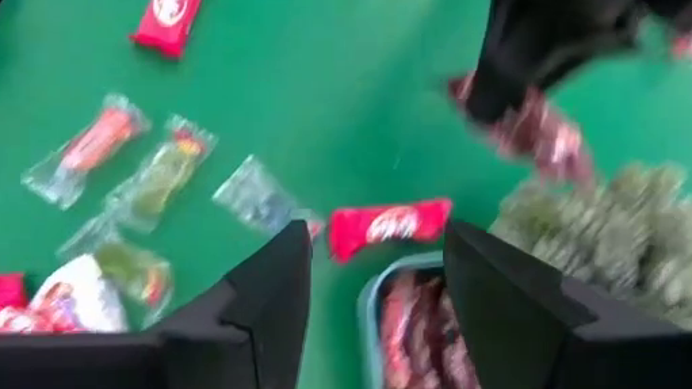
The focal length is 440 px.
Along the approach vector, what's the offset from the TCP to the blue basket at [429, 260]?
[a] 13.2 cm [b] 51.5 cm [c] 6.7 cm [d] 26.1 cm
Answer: [a] 13.2 cm
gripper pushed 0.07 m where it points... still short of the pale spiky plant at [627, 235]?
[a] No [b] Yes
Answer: [b] Yes
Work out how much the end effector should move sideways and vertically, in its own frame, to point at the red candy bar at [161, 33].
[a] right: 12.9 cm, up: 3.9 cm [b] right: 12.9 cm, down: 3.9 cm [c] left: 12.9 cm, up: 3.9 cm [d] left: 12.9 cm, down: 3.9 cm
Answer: [c] left: 12.9 cm, up: 3.9 cm
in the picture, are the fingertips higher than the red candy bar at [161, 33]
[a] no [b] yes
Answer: [a] no
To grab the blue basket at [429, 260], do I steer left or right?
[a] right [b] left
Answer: [a] right
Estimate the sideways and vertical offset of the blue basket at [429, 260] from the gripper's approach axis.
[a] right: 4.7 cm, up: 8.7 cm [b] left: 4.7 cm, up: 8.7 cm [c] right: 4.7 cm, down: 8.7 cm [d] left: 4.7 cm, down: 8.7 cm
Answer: [c] right: 4.7 cm, down: 8.7 cm
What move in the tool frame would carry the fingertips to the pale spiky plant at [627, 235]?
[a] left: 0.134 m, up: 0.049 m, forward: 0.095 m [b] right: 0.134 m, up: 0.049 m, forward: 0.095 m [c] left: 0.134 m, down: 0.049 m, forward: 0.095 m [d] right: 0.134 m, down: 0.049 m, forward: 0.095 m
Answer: [d] right: 0.134 m, down: 0.049 m, forward: 0.095 m
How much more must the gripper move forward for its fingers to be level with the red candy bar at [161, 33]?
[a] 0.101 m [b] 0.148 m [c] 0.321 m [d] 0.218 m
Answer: [d] 0.218 m
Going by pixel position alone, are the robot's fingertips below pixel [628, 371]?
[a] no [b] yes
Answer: [a] no
